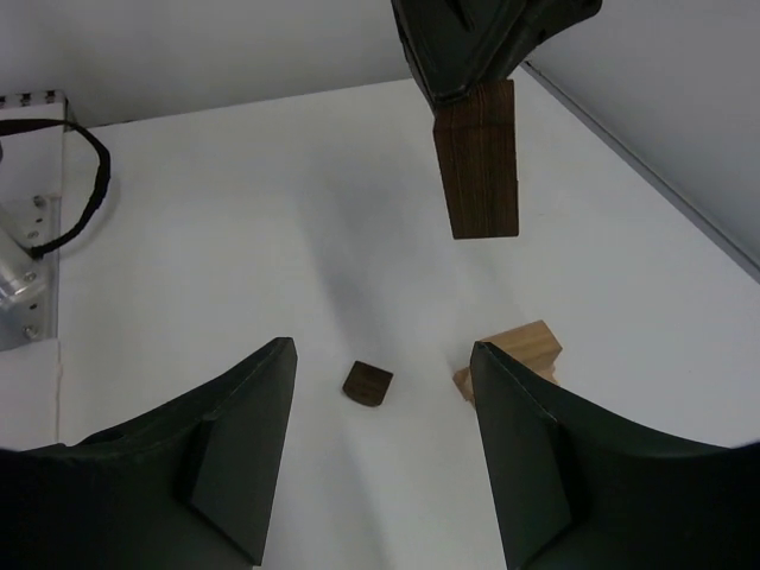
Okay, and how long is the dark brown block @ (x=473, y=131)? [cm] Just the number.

6.2

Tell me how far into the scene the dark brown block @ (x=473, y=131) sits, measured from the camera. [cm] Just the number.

17.3

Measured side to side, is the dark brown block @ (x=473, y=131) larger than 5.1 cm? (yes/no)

No

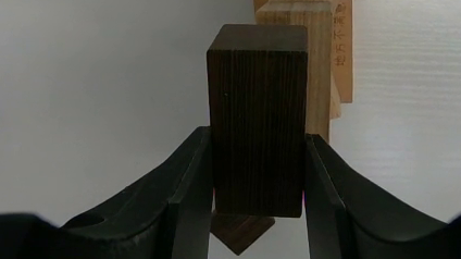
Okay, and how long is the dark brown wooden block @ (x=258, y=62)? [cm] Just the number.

6.4

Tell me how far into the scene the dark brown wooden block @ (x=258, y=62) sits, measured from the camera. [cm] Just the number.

12.6

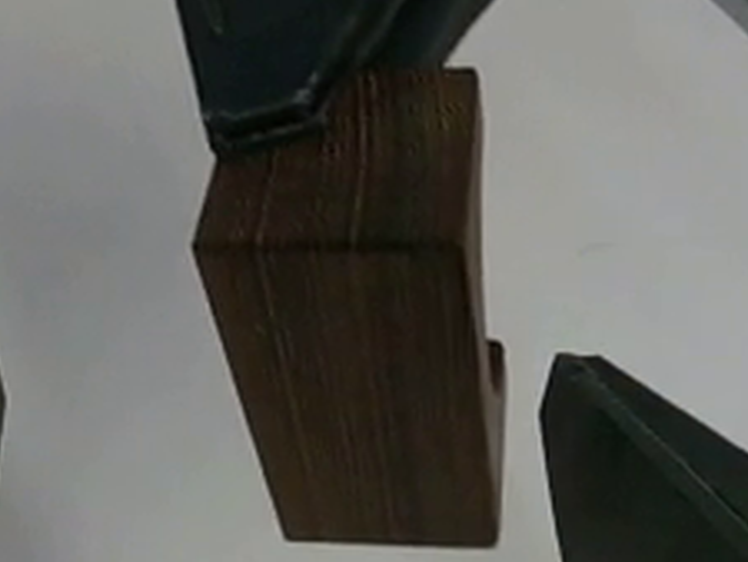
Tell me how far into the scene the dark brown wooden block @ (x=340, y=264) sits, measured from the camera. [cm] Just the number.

14.0

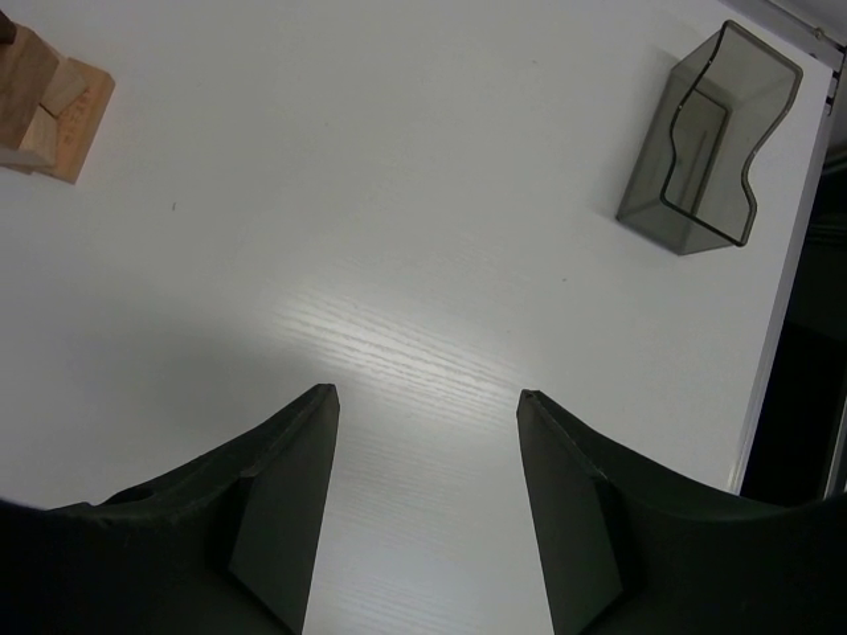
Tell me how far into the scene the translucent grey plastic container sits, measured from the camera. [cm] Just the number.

45.2

